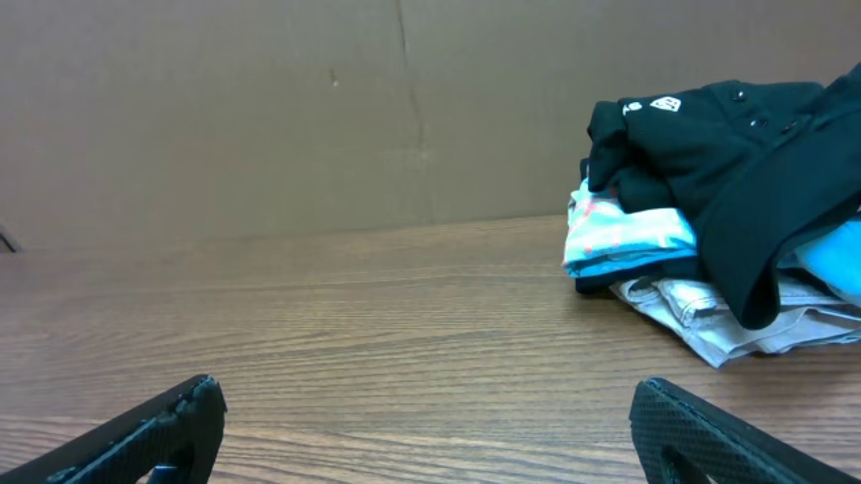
In gripper coordinates, the offset from the fingertips to the black garment at <733, 149> is two hundred twelve millimetres to the right, four millimetres up and two hundred twenty-nine millimetres forward.
